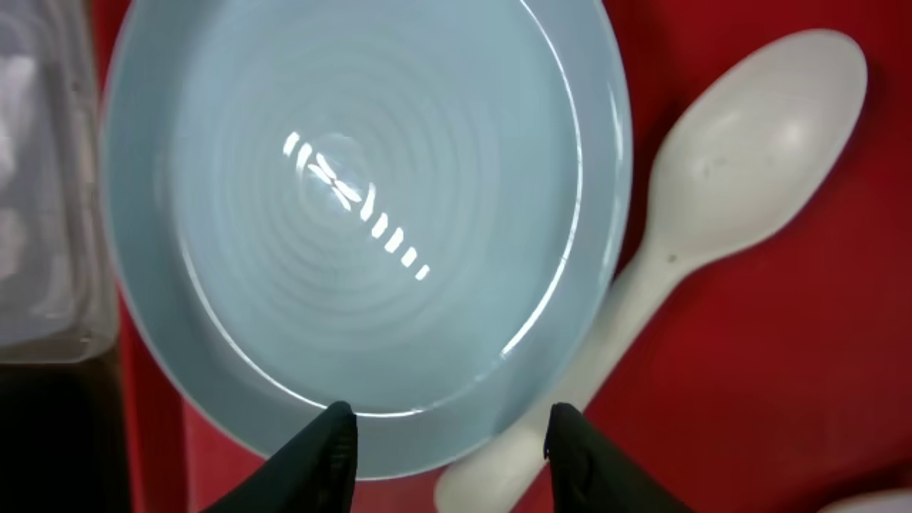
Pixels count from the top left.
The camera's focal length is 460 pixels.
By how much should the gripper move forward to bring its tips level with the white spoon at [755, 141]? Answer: about 3.0 centimetres
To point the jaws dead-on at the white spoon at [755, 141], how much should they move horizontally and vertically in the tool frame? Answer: right 6.7 centimetres; up 5.2 centimetres
